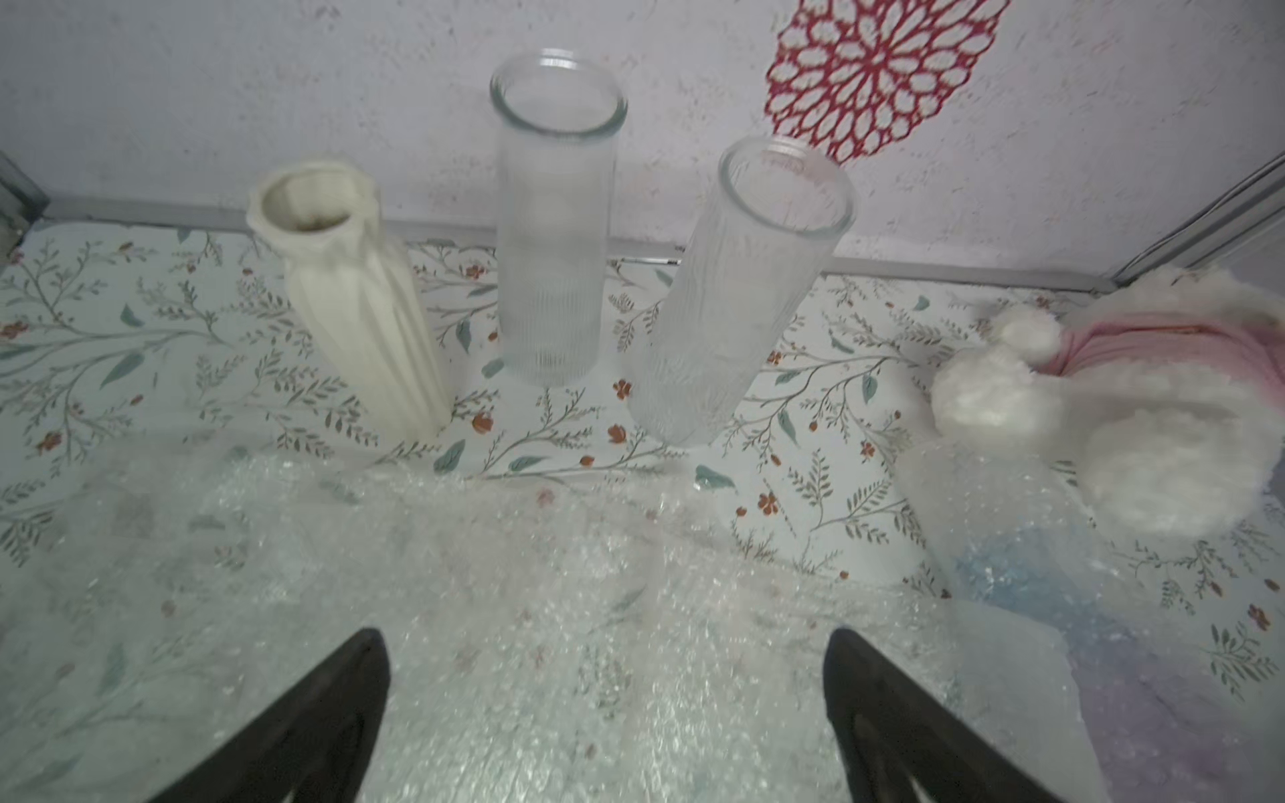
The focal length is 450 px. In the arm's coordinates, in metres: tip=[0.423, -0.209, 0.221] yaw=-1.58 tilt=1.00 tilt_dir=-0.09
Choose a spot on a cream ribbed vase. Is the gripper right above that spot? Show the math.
Cream ribbed vase: at (354, 300)
Where the gripper would land: (567, 666)
Error right in the picture ≈ -0.108 m
Error up in the picture ≈ 0.134 m
Picture right, in the arm's axes = (cos(yaw), sin(yaw)) = (cos(-1.58), sin(-1.58)) = (-0.009, -1.000)
Picture up, in the arm's axes = (-sin(yaw), cos(yaw)) = (1.000, -0.009)
Move = error right × picture right + error up × picture up = -0.108 × (-0.009, -1.000) + 0.134 × (1.000, -0.009) = (0.135, 0.107) m
Target = tip + move = (0.423, -0.209) + (0.135, 0.107) = (0.558, -0.102) m
Distance to move = √(0.135² + 0.107²) = 0.172 m
Lined up (within 0.02 m)? 0.172 ≥ 0.02, so no
